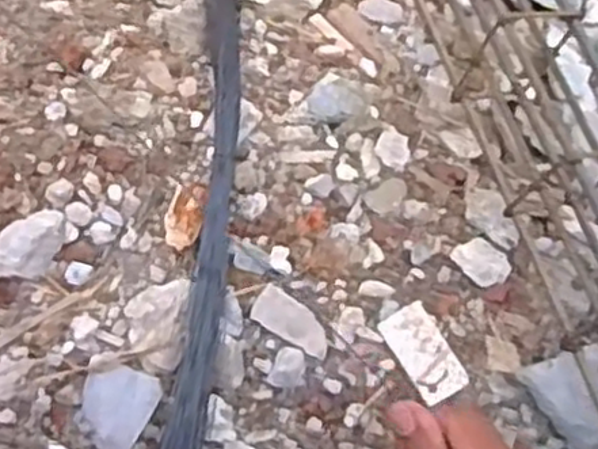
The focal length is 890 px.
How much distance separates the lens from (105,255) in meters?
0.917

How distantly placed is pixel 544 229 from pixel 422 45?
0.875 feet

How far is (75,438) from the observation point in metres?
0.859

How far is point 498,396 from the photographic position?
92.8 centimetres

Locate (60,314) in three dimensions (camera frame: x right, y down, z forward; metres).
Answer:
(-0.244, 0.092, 0.892)

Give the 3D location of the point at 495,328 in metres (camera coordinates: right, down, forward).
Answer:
(0.201, 0.108, 0.955)

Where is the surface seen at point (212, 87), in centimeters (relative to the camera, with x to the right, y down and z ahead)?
(-9.7, -15.2, 98.3)

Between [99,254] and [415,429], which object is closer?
[415,429]

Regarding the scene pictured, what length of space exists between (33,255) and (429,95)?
482mm

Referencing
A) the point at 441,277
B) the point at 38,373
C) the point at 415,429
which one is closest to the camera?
the point at 415,429

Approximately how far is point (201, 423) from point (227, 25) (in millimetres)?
445

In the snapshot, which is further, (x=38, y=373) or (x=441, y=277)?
(x=441, y=277)

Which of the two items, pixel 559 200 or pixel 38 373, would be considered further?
pixel 559 200

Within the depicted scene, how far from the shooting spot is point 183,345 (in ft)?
2.907

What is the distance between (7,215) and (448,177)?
1.577ft

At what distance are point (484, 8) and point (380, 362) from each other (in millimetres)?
427

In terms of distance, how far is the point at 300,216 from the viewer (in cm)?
94.4

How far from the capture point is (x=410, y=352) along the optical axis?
0.916 m

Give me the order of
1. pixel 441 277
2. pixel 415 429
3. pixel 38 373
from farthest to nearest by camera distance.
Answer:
pixel 441 277 > pixel 38 373 > pixel 415 429

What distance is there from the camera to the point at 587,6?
3.971 feet

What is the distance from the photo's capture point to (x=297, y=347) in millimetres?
894

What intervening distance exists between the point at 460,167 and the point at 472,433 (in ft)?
1.876

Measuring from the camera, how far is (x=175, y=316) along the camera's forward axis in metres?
0.894
